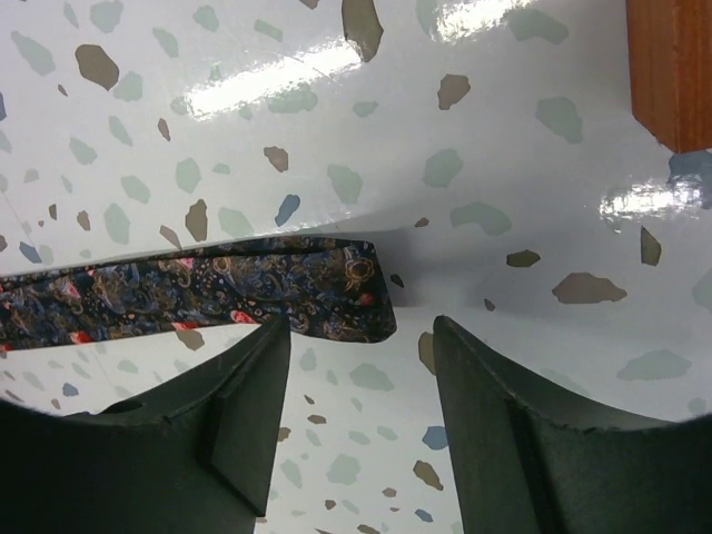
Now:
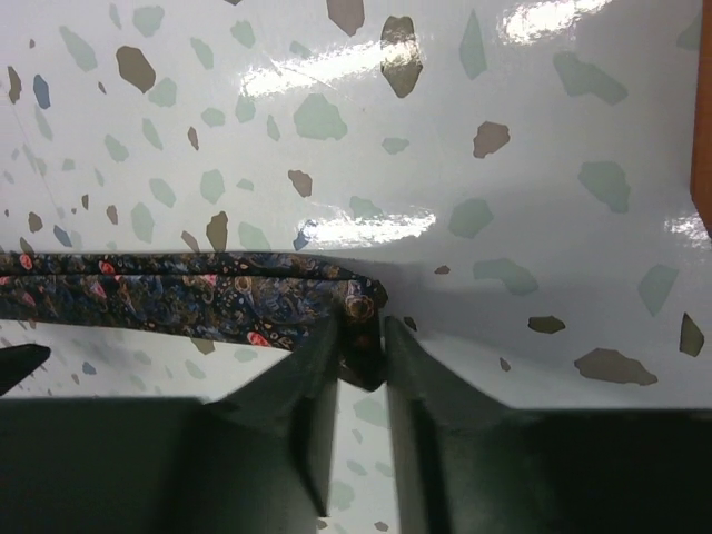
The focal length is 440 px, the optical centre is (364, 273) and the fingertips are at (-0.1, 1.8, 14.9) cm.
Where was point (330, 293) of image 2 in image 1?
[323, 263]
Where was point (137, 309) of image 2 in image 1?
[114, 302]
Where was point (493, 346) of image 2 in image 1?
[476, 289]
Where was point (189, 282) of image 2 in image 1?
[165, 266]
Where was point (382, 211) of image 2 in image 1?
[359, 175]
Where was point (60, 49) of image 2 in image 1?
[13, 55]
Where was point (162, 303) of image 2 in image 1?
[140, 291]
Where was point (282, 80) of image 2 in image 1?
[249, 59]
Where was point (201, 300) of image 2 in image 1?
[178, 285]
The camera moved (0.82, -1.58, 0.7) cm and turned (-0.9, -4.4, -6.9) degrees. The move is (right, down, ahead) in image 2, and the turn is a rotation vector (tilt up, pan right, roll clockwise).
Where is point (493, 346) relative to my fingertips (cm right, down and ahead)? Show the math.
In image 1: (476, 289)
Lens distortion: small
Corrected for the turn = (476, 289) rotated by (0.9, 4.4, 6.9) degrees = (510, 298)
Parallax in y = 298 - 346 = -48 px
Pixels from centre = 298 - 273 = 25 px
Depth = (focal length * move down - pixels from centre * move ahead) / parallax = (440 * (-1.58) - 25 * 0.7) / (-48) = (-695.2 - 17.5) / (-48) = -712.7 / (-48) = 14.8 cm
Right of the camera = (x - centre x) * depth / focal length = (493 - 364) * 14.8 / 440 = 4.3 cm
Down from the camera = (y - centre y) * depth / focal length = (346 - 273) * 14.8 / 440 = 2.5 cm
From the fingertips = (right, down, depth) - fingertips = (4.3, 2.5, 14.8) - (-0.1, 1.8, 14.9) = (4.4, 0.7, -0.1) cm
Between the fingers? maybe
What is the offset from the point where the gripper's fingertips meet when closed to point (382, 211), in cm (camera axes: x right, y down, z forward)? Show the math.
In image 1: (359, 175)
Lens distortion: small
Corrected for the turn = (359, 175) rotated by (0.9, 4.4, 6.9) degrees = (405, 170)
Parallax in y = 170 - 211 = -41 px
Pixels from centre = 170 - 273 = -103 px
Depth = (focal length * move down - pixels from centre * move ahead) / parallax = (440 * (-1.58) - (-103) * 0.7) / (-41) = (-695.2 - (-72.1)) / (-41) = -623.1 / (-41) = 15.2 cm
Right of the camera = (x - centre x) * depth / focal length = (382 - 364) * 15.2 / 440 = 0.6 cm
Down from the camera = (y - centre y) * depth / focal length = (211 - 273) * 15.2 / 440 = -2.1 cm
From the fingertips = (right, down, depth) - fingertips = (0.6, -2.1, 15.2) - (-0.1, 1.8, 14.9) = (0.7, -3.9, 0.3) cm
Between the fingers? no
